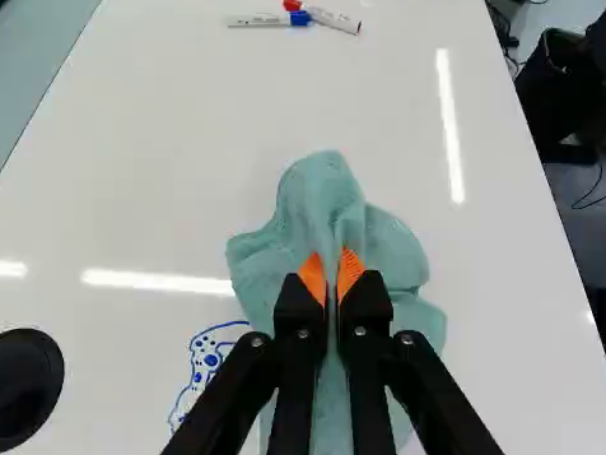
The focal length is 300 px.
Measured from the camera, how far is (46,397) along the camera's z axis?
255 mm

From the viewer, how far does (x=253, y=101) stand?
1.225 feet

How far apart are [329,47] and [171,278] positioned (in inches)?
14.08

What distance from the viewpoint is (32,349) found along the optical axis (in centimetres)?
26.9

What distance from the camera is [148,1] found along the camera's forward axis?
0.45 metres

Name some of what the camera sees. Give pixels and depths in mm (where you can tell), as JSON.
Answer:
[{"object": "black cable grommet", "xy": [5, 389]}, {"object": "white table", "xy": [127, 210], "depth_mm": 319}, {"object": "green towel", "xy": [325, 200]}]

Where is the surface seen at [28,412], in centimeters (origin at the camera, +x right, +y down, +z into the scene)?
(-20.9, 14.1, 25.1)

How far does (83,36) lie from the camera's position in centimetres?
42.4

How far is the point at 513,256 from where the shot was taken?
29.0 centimetres

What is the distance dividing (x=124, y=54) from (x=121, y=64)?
20mm

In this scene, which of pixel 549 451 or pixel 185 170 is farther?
pixel 185 170

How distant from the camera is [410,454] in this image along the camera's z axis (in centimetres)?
23.3

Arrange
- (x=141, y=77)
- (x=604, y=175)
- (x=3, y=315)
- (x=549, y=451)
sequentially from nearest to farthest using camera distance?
(x=549, y=451), (x=3, y=315), (x=141, y=77), (x=604, y=175)

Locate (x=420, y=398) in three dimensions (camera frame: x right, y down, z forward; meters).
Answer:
(0.042, 0.061, 0.109)

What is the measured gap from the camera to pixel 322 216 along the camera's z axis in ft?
0.56

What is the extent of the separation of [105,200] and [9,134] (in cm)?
130.0

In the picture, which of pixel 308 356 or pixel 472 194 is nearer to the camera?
pixel 308 356

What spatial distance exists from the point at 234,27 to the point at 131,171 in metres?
0.26
